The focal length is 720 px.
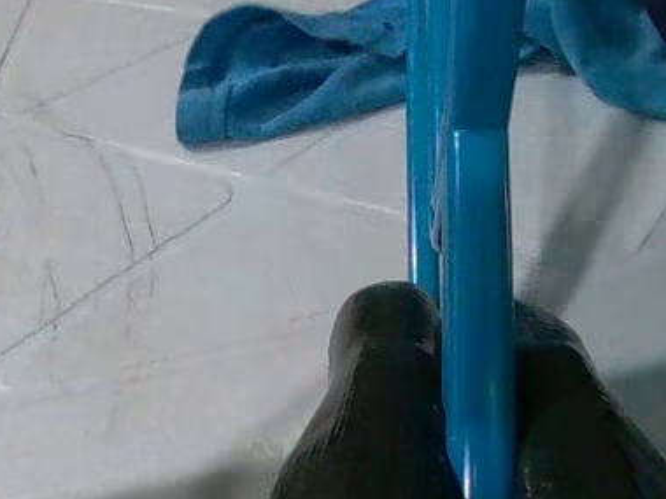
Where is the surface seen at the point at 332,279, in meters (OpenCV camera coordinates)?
(0.000, 0.008, 0.186)

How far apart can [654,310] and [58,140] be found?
20.8 centimetres

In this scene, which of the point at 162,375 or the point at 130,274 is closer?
the point at 162,375

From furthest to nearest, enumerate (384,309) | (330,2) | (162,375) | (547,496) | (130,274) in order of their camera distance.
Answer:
(330,2), (130,274), (162,375), (384,309), (547,496)

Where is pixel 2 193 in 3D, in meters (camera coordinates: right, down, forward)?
(-0.104, -0.018, 0.237)

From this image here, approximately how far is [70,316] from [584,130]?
16.6 centimetres

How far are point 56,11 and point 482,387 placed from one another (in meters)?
0.378

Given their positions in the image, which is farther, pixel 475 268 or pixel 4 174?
pixel 4 174

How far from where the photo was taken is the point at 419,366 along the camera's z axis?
70 millimetres

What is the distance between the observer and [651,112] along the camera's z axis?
9.11 inches

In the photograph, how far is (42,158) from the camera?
254 millimetres

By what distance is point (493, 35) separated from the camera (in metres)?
0.064

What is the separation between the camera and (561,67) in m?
0.261

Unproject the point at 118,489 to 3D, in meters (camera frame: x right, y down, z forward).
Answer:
(-0.042, 0.048, 0.143)

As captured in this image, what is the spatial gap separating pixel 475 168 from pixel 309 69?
206 mm

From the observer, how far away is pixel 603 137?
0.740 feet

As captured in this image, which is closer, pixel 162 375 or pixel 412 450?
pixel 412 450

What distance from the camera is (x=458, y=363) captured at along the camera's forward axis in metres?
0.064

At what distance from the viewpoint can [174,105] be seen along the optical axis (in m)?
0.277

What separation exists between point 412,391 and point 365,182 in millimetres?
156

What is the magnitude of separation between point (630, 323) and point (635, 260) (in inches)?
0.94

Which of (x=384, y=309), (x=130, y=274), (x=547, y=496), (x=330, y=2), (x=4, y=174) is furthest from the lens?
(x=330, y=2)

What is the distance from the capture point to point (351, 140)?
9.46 inches
